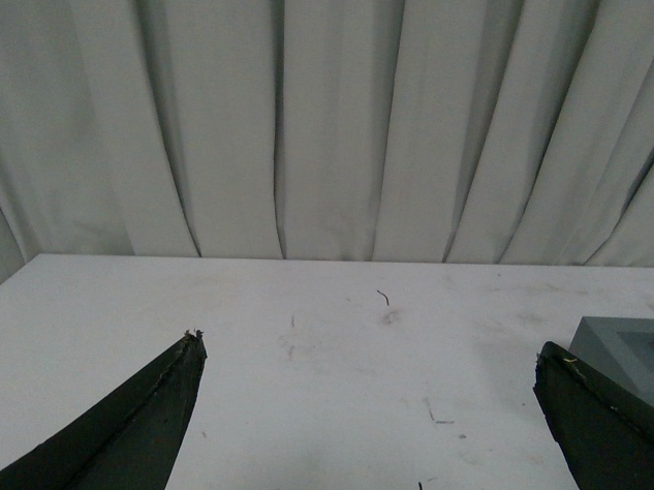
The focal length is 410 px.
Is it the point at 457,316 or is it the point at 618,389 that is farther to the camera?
the point at 457,316

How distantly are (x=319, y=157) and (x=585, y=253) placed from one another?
429mm

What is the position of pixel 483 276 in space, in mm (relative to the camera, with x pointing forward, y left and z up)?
(594, -225, -46)

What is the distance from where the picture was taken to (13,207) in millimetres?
565

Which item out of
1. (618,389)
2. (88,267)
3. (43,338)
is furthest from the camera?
(88,267)

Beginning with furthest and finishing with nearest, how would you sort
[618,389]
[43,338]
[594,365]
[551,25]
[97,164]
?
[97,164] > [43,338] > [551,25] > [594,365] > [618,389]

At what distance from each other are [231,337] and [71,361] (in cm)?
16.9

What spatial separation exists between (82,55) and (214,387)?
14.84 inches

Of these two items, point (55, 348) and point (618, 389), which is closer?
point (618, 389)

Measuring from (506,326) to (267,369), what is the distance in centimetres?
29.7

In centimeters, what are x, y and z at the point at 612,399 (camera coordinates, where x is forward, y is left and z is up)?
(7.6, -5.3, -2.9)

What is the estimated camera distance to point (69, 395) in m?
0.397

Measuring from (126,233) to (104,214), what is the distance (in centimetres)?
3.8

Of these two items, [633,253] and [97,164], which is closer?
[97,164]

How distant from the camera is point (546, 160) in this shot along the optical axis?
1.680ft

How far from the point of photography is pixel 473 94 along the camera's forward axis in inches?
18.53

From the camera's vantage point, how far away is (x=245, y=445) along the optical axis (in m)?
0.356

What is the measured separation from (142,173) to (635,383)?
0.554 m

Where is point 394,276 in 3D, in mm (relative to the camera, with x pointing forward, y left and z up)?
(584, -95, -45)

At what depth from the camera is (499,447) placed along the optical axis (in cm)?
36.4

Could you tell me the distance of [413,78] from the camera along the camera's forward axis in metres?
0.450

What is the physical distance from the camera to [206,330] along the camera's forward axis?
0.423 m

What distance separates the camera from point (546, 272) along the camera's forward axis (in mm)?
610
